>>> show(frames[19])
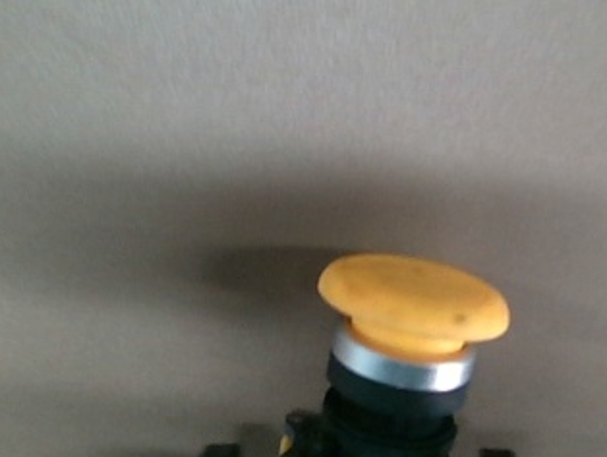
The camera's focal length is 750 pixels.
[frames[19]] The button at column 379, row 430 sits 5.8 in from the camera.
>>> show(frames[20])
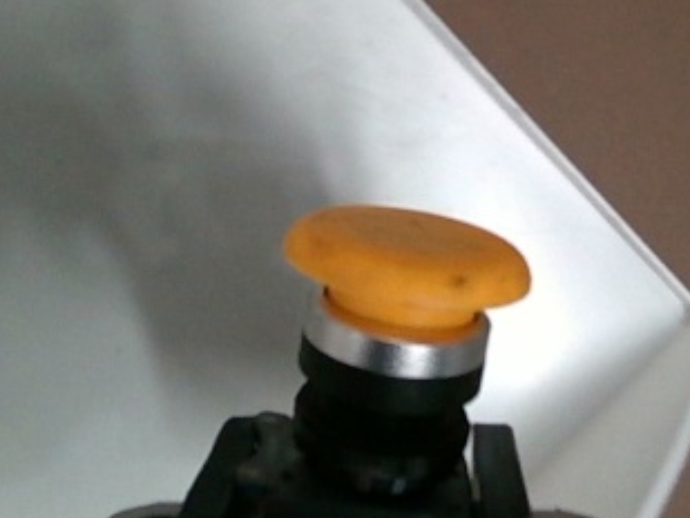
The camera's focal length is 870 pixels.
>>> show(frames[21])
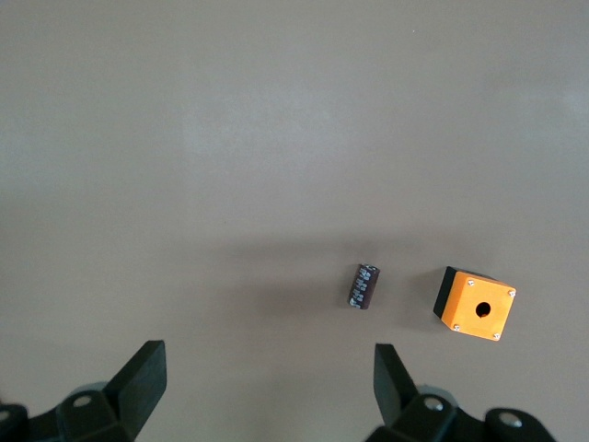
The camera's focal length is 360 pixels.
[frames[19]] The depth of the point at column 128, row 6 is 6.3 in.
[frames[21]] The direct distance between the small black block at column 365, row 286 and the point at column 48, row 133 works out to 19.7 in.
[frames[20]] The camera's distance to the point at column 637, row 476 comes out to 8.7 in.
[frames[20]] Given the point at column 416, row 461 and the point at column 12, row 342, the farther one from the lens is the point at column 12, row 342.
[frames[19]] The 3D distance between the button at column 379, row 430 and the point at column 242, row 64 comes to 3.2 in.
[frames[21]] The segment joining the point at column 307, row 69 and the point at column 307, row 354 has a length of 16.6 in.
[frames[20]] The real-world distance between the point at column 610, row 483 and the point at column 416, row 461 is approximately 4.2 in.
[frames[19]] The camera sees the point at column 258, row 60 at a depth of 6.3 in.
